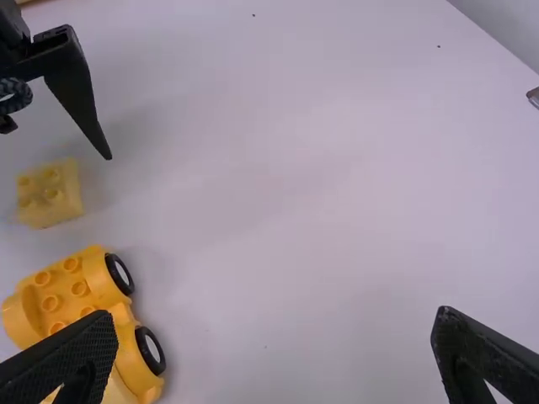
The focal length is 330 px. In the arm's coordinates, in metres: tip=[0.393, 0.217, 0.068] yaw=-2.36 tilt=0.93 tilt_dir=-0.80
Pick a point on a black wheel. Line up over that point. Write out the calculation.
Black wheel: at (150, 348)
Where the gripper would land: (273, 352)
Gap right in the picture ≈ -0.065 m
Gap up in the picture ≈ 0.001 m
Picture right, in the arm's axes = (cos(yaw), sin(yaw)) = (cos(-2.36), sin(-2.36)) = (-0.710, -0.704)
Picture up, in the arm's axes = (-sin(yaw), cos(yaw)) = (0.704, -0.710)
Move = gap right × picture right + gap up × picture up = -0.065 × (-0.710, -0.704) + 0.001 × (0.704, -0.710) = (0.047, 0.045) m
Goal = tip + move = (0.393, 0.217) + (0.047, 0.045) = (0.440, 0.262) m
Distance to move = √(0.047² + 0.045²) = 0.065 m
Lined up already (within 0.02 m)? 0.065 ≥ 0.02, so no
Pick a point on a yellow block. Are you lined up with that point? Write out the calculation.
Yellow block: at (47, 188)
Where the gripper would land: (273, 352)
Gap right in the picture ≈ -0.145 m
Gap up in the picture ≈ 0.096 m
Picture right, in the arm's axes = (cos(yaw), sin(yaw)) = (cos(-2.36), sin(-2.36)) = (-0.710, -0.704)
Picture up, in the arm's axes = (-sin(yaw), cos(yaw)) = (0.704, -0.710)
Move = gap right × picture right + gap up × picture up = -0.145 × (-0.710, -0.704) + 0.096 × (0.704, -0.710) = (0.171, 0.034) m
Goal = tip + move = (0.393, 0.217) + (0.171, 0.034) = (0.564, 0.251) m
Distance to move = √(0.171² + 0.034²) = 0.174 m
Lined up (within 0.02 m)? 0.174 ≥ 0.02, so no
